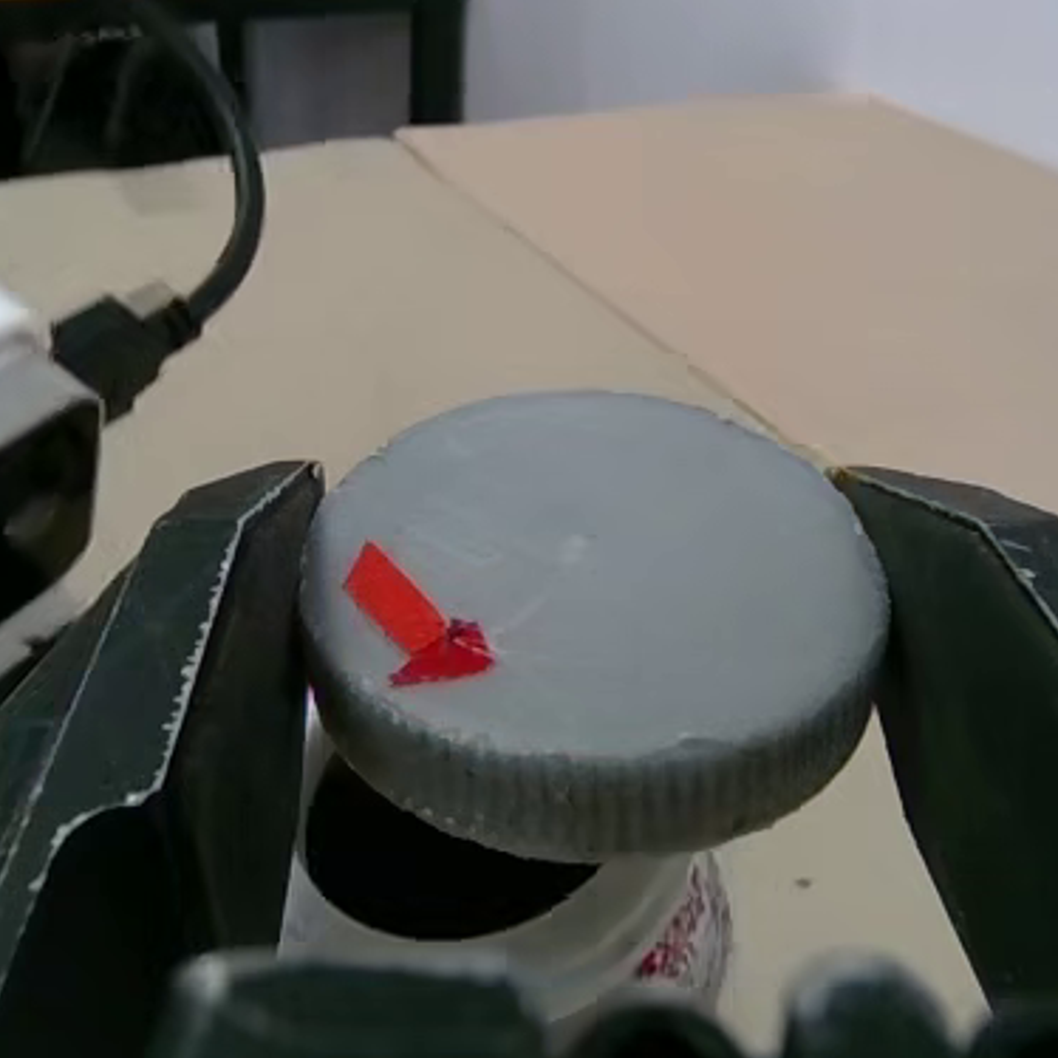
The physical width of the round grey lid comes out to 0.044 meters.
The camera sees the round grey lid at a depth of 0.088 meters.
